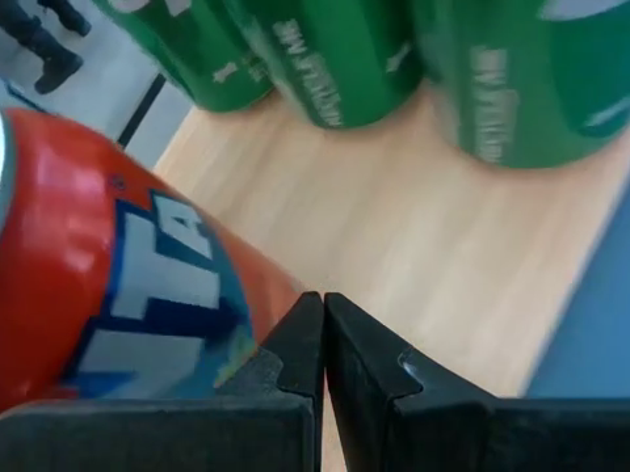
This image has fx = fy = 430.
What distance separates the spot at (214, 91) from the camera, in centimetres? Somewhere near 19.5 centimetres.
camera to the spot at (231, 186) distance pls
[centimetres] The depth is 20.4 centimetres.
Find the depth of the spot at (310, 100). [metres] 0.171 metres.
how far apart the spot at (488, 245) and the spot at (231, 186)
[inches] It comes to 4.6 inches.
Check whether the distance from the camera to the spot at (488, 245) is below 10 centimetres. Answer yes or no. No.
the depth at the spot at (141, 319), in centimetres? That's 7.9 centimetres.
